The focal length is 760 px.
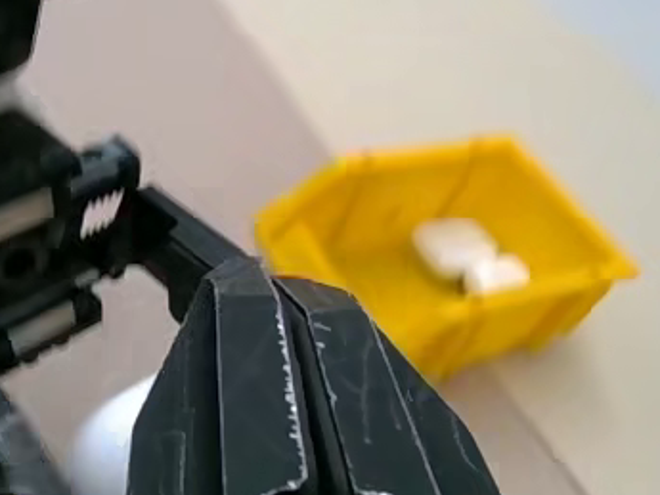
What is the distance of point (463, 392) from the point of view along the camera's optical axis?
0.423 meters

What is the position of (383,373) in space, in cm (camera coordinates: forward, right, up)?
(7.2, 0.5, -1.2)

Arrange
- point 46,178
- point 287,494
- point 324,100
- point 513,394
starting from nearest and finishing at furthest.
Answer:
point 287,494 < point 46,178 < point 513,394 < point 324,100

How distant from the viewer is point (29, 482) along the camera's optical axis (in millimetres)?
127

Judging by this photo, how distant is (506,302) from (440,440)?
1.076 feet

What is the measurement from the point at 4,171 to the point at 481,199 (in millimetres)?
365

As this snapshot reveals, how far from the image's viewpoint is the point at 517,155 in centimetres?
46.8

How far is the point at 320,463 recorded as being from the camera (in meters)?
0.064

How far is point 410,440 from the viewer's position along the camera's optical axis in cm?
6.6

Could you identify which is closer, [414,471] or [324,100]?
[414,471]

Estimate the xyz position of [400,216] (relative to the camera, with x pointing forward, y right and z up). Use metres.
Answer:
(0.466, 0.041, 0.018)

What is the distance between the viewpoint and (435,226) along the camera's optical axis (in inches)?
19.02

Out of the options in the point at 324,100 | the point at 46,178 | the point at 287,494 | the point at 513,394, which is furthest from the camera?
the point at 324,100

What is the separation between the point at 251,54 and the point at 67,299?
0.450 m

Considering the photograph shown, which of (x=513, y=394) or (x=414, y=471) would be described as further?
(x=513, y=394)

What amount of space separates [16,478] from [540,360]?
14.86 inches

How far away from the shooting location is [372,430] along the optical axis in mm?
66

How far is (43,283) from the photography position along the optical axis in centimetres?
18.3

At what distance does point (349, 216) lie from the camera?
1.443 feet

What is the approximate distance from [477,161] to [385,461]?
419mm

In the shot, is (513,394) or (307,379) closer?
(307,379)

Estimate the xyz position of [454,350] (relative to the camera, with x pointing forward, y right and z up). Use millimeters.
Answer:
(398, 62, -53)
